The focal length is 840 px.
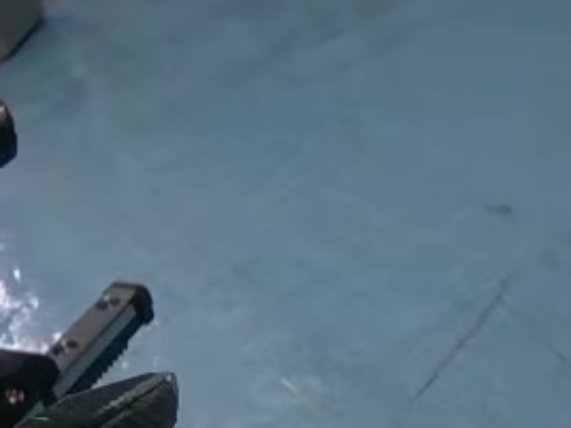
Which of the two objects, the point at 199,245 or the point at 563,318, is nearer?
the point at 563,318

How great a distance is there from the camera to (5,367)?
18.6 centimetres

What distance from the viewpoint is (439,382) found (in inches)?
9.91

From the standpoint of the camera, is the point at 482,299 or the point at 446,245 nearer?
the point at 482,299

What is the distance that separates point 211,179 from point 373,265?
149 mm

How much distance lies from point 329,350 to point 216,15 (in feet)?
1.67

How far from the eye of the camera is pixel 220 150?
0.48 m

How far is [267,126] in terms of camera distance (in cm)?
48.7

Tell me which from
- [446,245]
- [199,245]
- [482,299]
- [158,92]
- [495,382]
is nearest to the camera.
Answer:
[495,382]

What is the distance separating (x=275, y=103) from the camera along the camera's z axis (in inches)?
20.23

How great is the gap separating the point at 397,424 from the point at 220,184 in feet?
0.72

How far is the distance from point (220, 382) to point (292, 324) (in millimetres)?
35

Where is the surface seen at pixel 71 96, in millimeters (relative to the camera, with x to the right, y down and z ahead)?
(-161, -88, 673)

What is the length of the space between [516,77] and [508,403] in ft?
0.78

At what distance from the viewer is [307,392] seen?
0.27m

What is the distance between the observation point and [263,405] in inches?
10.68

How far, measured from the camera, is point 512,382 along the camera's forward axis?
241 mm

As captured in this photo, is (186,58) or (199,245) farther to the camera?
(186,58)

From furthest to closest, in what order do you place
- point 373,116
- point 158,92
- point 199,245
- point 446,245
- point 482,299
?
point 158,92, point 373,116, point 199,245, point 446,245, point 482,299

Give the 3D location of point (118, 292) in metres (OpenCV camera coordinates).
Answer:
(-0.046, 0.022, 0.237)

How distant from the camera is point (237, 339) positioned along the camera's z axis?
0.31 meters

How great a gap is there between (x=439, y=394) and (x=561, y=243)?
0.08 meters

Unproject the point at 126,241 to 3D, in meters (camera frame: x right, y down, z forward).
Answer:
(-0.076, 0.014, 0.419)
